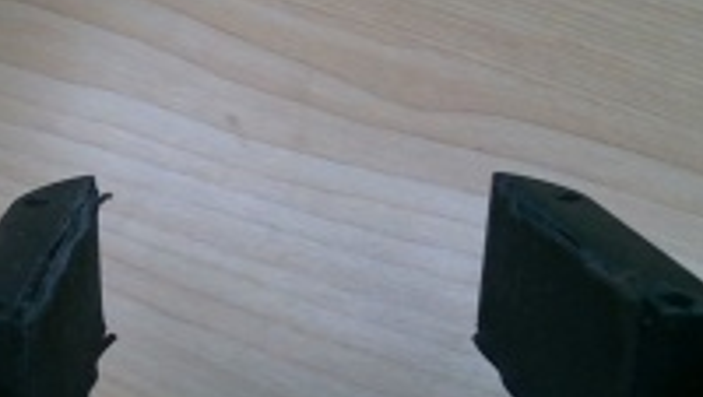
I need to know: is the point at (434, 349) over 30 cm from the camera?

No.

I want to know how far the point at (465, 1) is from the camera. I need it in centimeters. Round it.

20 cm.

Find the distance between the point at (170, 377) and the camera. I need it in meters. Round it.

0.14 m.

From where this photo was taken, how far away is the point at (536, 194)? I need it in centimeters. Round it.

10 cm.

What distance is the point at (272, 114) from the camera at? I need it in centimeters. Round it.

17 cm.

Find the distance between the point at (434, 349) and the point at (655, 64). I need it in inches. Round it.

4 in.

